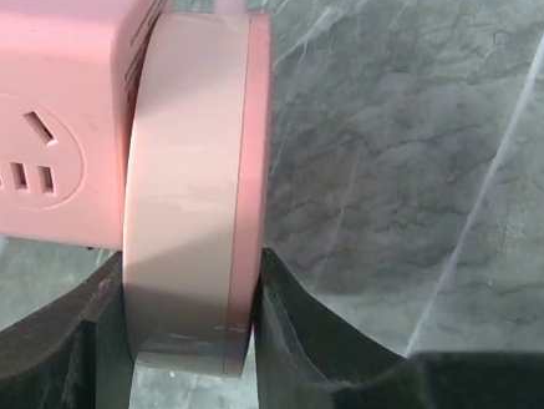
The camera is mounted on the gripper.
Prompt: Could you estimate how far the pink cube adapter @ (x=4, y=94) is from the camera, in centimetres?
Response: Maybe 10.3cm.

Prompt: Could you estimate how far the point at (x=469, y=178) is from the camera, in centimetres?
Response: Maybe 17.2cm.

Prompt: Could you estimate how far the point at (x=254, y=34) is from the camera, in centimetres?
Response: Maybe 12.2cm.

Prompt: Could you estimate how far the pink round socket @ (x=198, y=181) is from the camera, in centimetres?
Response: Maybe 11.0cm.

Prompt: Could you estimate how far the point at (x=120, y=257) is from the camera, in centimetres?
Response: Maybe 12.8cm.

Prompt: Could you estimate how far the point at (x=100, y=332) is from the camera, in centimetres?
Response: Maybe 9.2cm.

